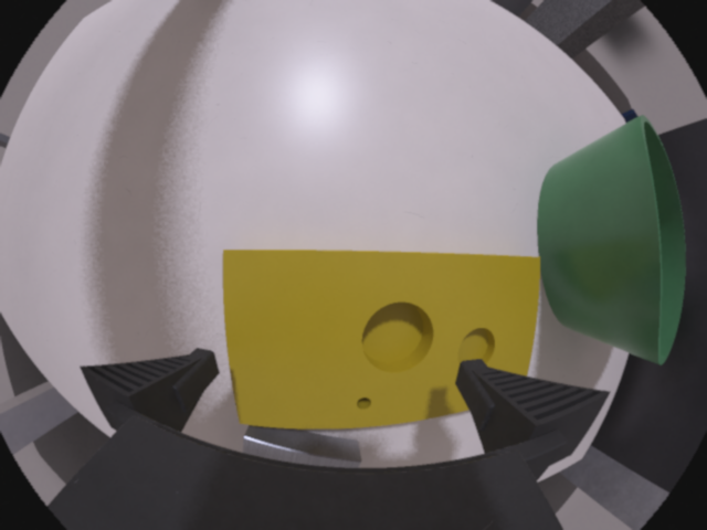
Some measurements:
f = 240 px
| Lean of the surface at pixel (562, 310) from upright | 6° |
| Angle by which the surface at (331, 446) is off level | 90° |
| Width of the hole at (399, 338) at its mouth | 4 cm |
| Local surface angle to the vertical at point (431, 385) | 90° |
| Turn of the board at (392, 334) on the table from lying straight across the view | 1° |
